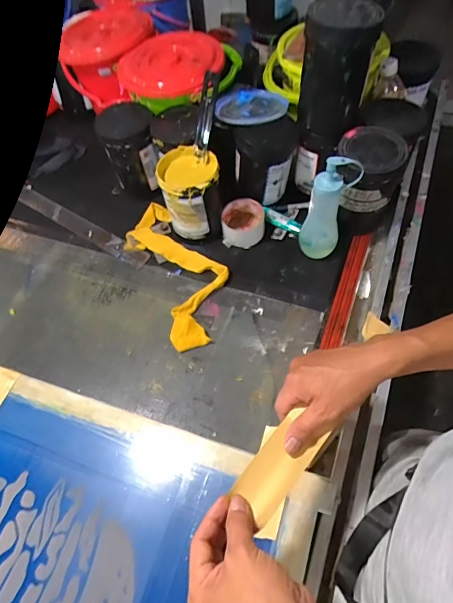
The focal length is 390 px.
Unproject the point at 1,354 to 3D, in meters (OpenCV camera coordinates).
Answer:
(-0.380, 0.089, 0.667)

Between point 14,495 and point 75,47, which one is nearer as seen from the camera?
point 14,495

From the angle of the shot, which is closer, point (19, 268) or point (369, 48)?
point (369, 48)

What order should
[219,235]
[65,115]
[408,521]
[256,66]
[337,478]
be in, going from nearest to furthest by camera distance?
1. [408,521]
2. [337,478]
3. [219,235]
4. [256,66]
5. [65,115]

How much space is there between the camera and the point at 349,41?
51.3cm

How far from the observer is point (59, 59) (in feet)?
2.610

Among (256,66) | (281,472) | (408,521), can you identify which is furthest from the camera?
(256,66)

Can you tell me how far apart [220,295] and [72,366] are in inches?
10.90

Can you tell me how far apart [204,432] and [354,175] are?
454mm

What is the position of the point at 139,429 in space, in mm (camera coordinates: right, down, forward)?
(-122, 181, 555)

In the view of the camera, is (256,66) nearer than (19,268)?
No

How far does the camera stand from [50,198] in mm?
850

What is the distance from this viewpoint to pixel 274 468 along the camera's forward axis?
0.408m

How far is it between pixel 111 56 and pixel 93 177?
0.792ft

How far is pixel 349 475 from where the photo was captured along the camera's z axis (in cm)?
54.4

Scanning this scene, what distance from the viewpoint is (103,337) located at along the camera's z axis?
67.8 centimetres

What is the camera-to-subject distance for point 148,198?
0.825 meters

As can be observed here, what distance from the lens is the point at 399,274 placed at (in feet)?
2.231

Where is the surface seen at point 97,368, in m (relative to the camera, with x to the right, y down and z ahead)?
(-0.214, 0.110, 0.650)

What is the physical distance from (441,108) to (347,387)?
1897 millimetres

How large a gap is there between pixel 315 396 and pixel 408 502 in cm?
12.4

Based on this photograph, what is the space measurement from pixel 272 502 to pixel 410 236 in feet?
1.768

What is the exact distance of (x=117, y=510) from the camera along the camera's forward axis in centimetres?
50.1
